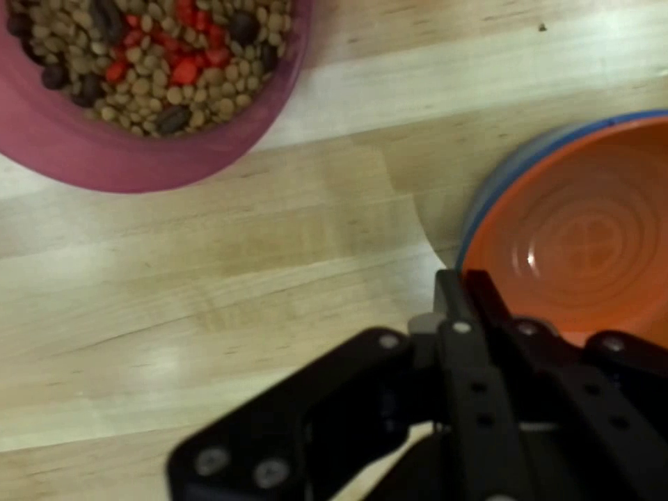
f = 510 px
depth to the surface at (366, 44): 186mm
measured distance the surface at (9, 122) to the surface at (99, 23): 42mm
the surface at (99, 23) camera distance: 173mm
